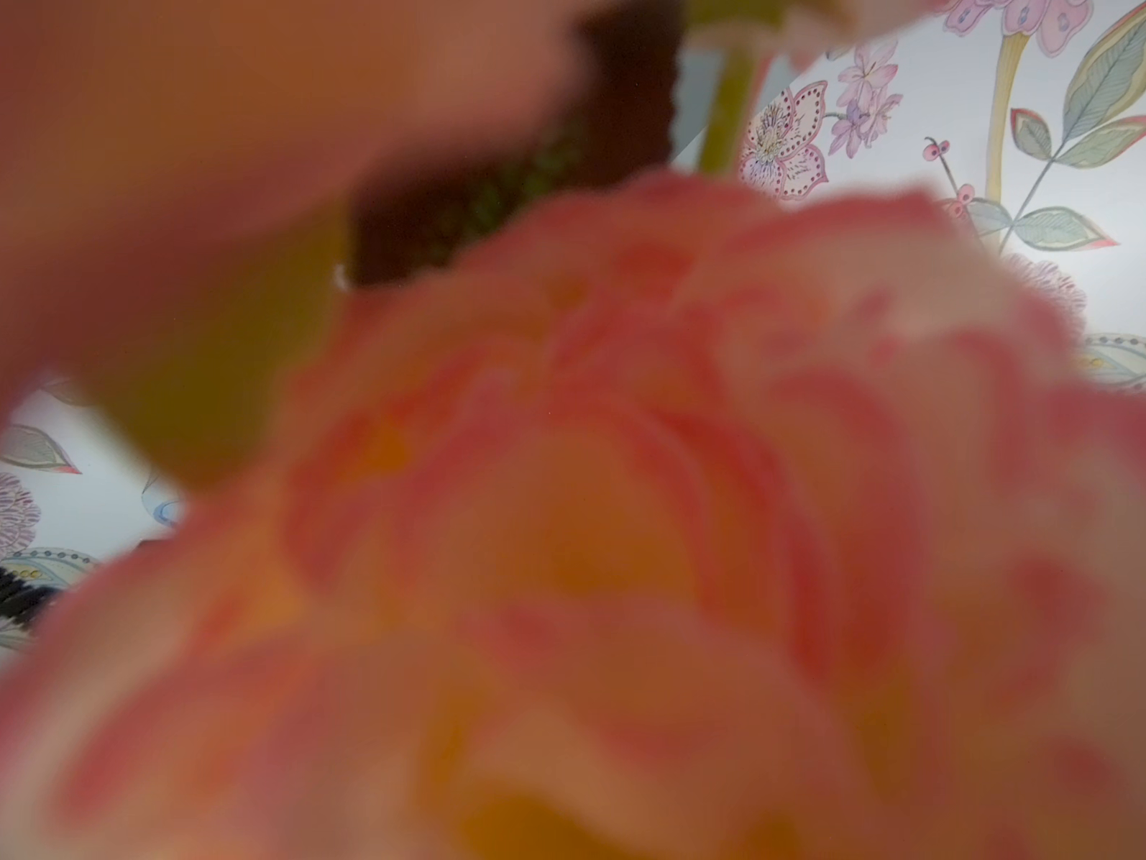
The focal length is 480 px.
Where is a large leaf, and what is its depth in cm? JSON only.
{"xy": [1119, 67], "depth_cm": 34.2}
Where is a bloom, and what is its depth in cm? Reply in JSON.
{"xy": [779, 163], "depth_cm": 57.6}
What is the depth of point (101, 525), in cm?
43.3
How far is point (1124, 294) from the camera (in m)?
0.348
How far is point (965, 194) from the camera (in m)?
0.424
